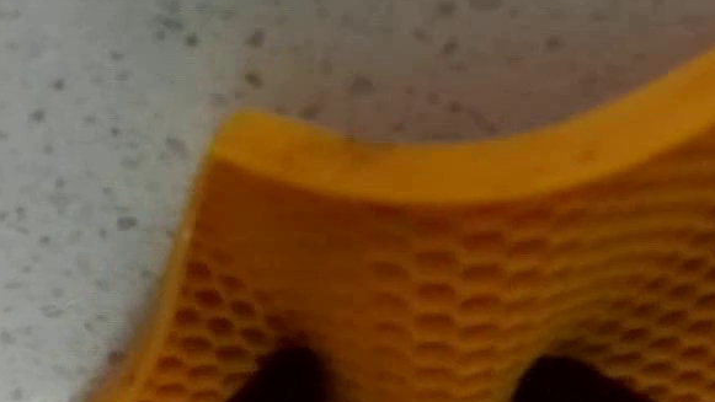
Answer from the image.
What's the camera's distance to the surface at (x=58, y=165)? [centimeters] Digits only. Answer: 13.1
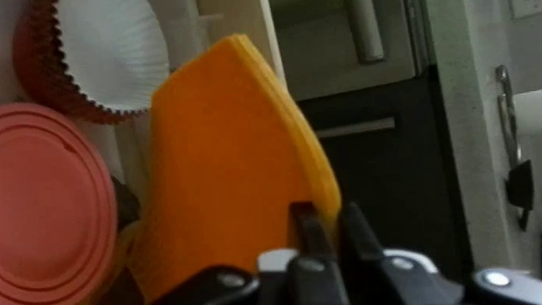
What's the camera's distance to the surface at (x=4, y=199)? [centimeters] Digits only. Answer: 22.4
